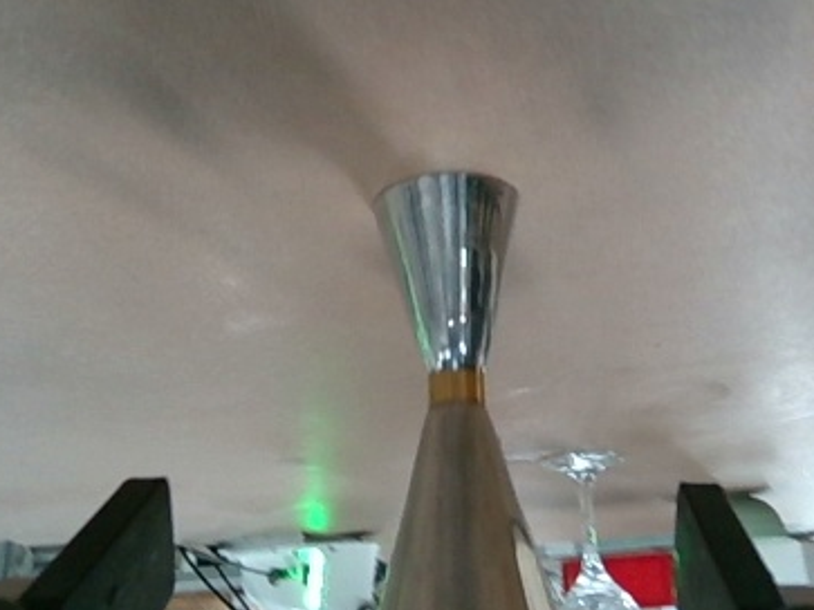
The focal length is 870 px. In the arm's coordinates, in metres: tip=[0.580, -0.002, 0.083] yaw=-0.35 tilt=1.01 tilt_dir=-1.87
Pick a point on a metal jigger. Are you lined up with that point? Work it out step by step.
Metal jigger: at (467, 599)
Going straight down, the gripper lands at: (398, 135)
Offset right in the picture ≈ 0.007 m
Offset up in the picture ≈ -0.028 m
Picture right, in the arm's axes = (cos(yaw), sin(yaw)) = (cos(-0.35), sin(-0.35)) = (0.939, -0.343)
Picture up, in the arm's axes = (-sin(yaw), cos(yaw)) = (0.343, 0.939)
Move = offset right × picture right + offset up × picture up = 0.007 × (0.939, -0.343) + (-0.028) × (0.343, 0.939) = (-0.003, -0.029) m
New position = tip + move = (0.580, -0.002) + (-0.003, -0.029) = (0.577, -0.031) m
Length of the move = √((-0.003)² + (-0.029)²) = 0.029 m
Lined up (within 0.02 m)? 0.029 ≥ 0.02, so no
